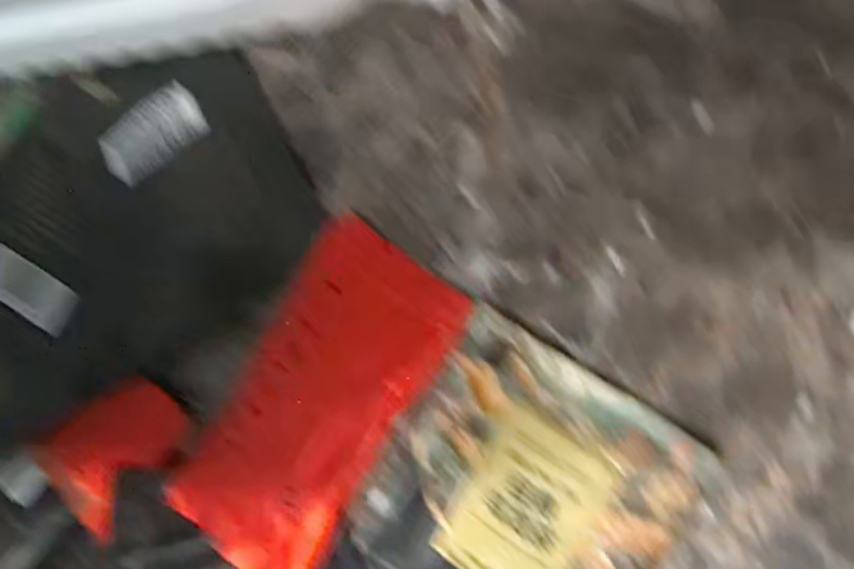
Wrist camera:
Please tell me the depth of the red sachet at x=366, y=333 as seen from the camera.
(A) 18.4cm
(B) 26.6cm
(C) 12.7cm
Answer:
B
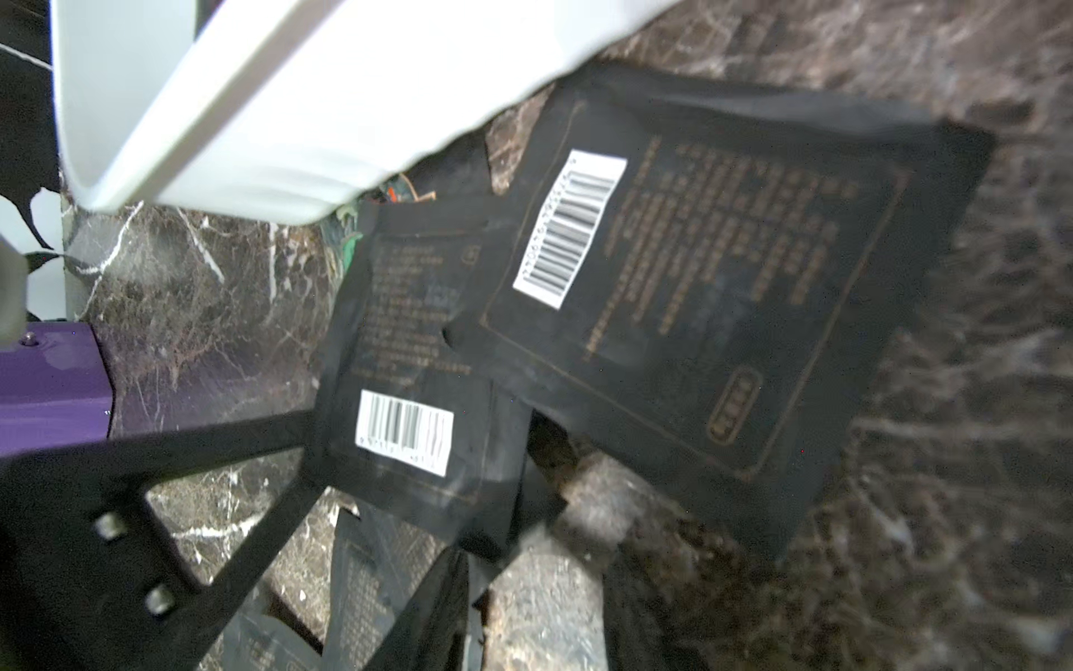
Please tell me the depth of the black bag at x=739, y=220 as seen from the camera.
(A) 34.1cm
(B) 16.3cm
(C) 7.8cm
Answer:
C
